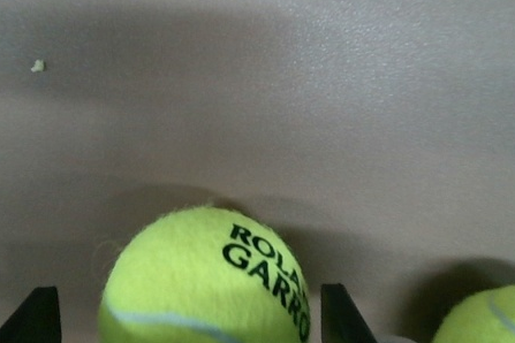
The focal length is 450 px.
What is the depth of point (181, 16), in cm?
15.7
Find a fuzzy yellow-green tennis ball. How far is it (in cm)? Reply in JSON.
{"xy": [203, 321], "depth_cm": 11.4}
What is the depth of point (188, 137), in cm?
16.4
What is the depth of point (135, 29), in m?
0.158
